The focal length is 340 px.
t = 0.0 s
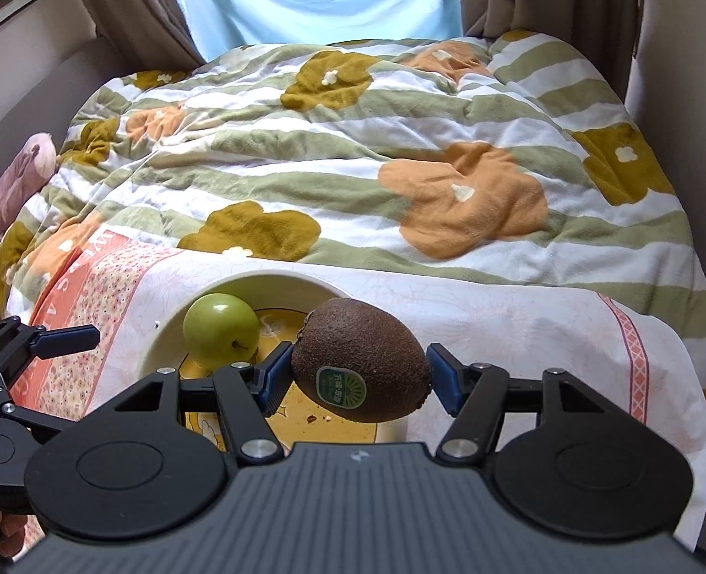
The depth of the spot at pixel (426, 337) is 23.4 cm.
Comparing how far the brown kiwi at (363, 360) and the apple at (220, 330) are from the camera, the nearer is the brown kiwi.
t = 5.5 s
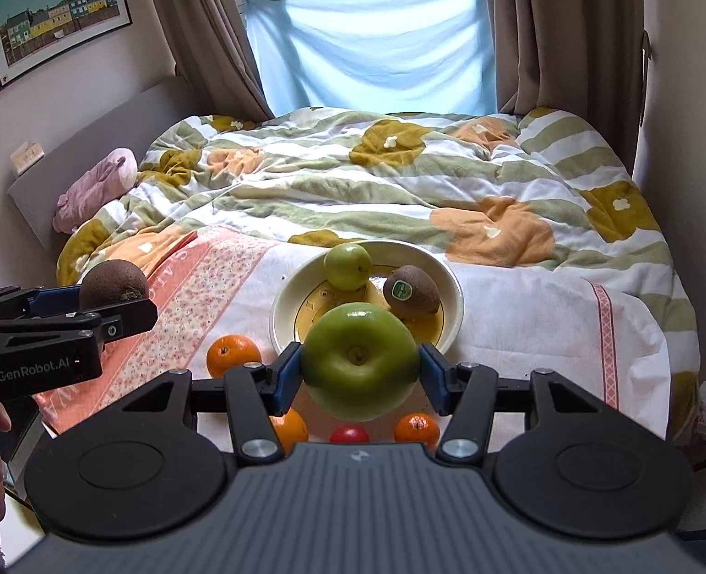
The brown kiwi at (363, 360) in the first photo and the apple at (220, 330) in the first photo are 12.7 cm apart.
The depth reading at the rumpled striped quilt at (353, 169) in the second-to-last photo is 56.8 cm.
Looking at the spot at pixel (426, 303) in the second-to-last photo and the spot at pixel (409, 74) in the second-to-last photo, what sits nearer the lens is the spot at pixel (426, 303) in the second-to-last photo.
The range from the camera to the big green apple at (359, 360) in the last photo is 12.2 cm.
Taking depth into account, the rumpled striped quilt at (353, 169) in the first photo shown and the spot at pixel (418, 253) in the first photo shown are 20.0 cm apart.
